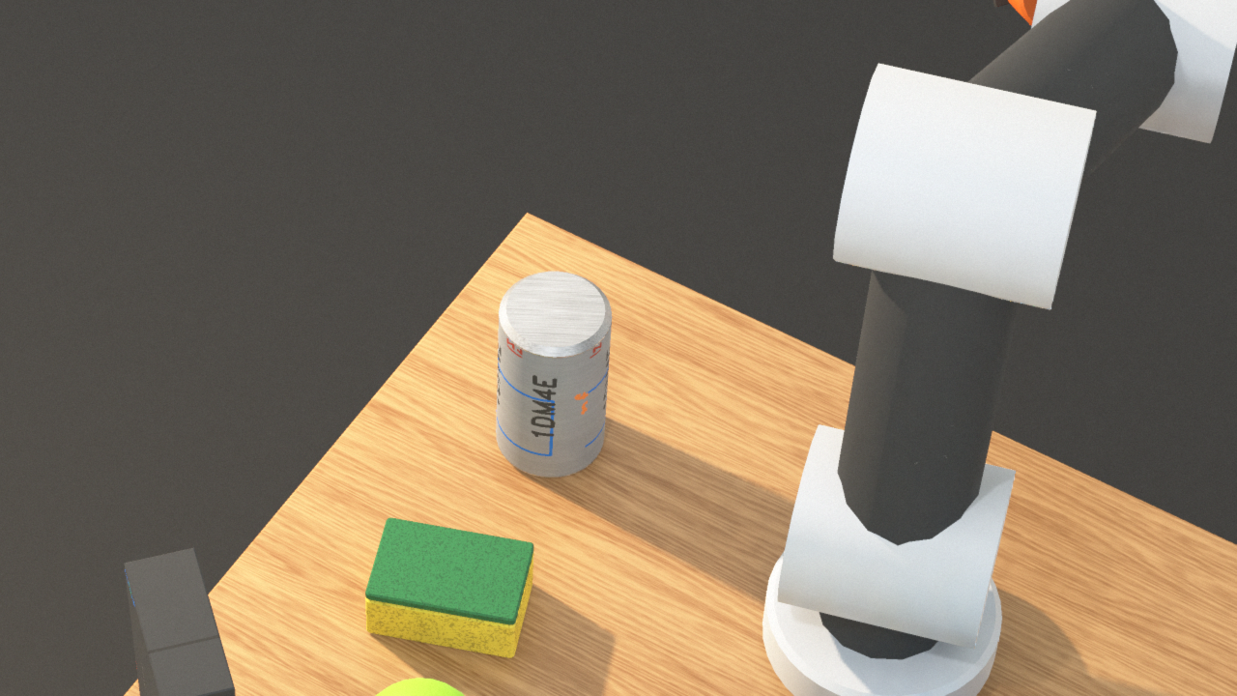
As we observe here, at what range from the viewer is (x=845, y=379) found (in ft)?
6.732

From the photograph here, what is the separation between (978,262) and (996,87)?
10.8 centimetres

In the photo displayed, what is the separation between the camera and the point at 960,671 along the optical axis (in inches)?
73.68

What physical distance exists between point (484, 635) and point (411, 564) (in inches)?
2.33

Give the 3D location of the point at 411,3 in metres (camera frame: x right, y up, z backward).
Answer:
(-0.211, 0.351, -3.354)

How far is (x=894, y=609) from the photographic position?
181.5cm

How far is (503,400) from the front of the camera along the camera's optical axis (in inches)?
77.10

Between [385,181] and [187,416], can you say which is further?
[385,181]

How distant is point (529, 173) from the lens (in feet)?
10.529

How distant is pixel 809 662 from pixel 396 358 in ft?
4.049

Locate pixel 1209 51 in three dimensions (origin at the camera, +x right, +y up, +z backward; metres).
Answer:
(0.329, 0.165, -1.833)

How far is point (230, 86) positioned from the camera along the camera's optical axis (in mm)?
3267

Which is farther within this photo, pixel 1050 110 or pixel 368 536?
pixel 368 536

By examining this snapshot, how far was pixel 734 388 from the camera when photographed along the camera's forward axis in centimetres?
204.3

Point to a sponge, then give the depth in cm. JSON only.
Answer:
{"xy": [449, 587], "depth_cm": 188.8}

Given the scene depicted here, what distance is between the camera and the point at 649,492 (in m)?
1.988

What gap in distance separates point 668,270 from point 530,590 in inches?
48.43

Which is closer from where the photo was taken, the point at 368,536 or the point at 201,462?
the point at 368,536
